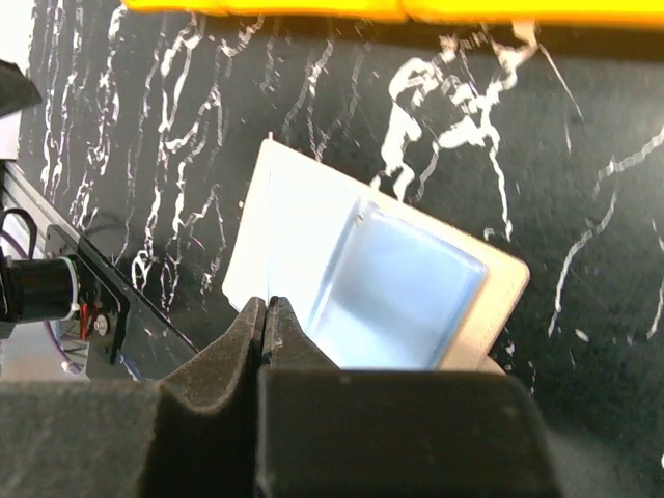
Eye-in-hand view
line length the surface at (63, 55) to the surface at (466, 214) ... 486 millimetres
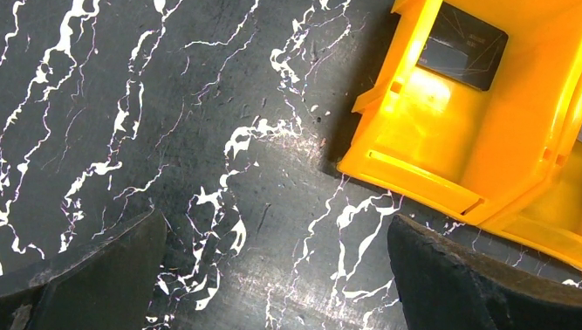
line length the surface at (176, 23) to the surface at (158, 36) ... 17 millimetres
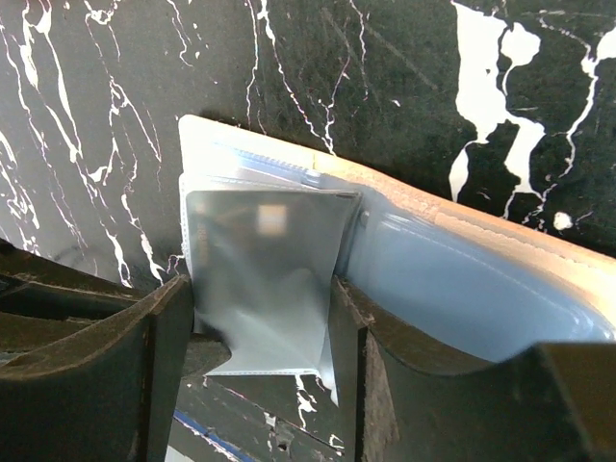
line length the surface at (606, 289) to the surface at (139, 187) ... 187 millimetres
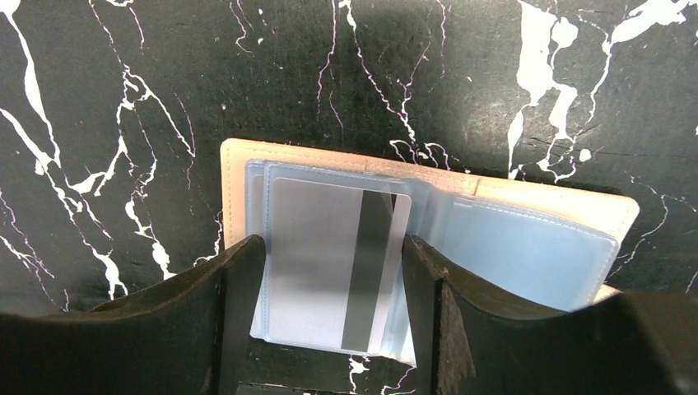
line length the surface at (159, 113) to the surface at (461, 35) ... 119 millimetres
